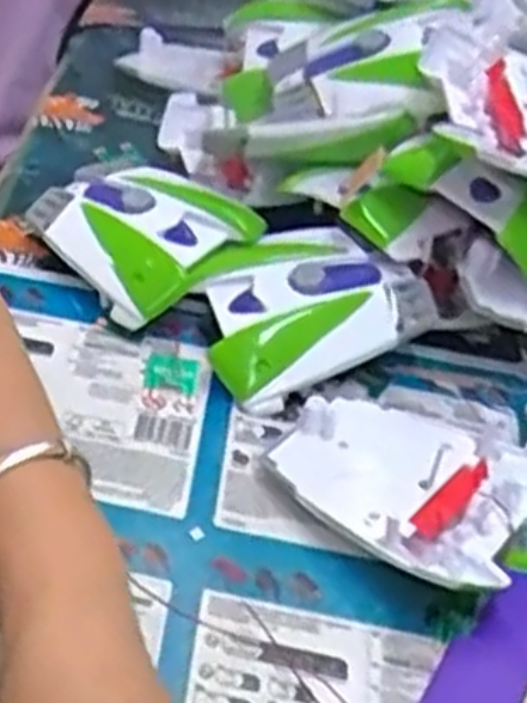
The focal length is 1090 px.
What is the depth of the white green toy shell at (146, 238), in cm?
57.5
